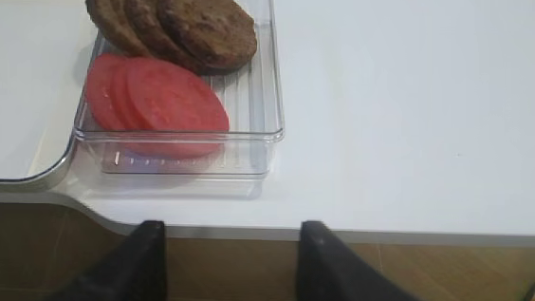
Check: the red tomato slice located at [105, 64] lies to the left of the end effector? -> yes
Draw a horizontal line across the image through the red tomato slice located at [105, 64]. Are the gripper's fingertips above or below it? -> below
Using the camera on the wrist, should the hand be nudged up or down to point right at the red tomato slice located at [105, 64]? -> up
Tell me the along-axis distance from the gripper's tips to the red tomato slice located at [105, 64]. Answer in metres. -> about 0.217 m
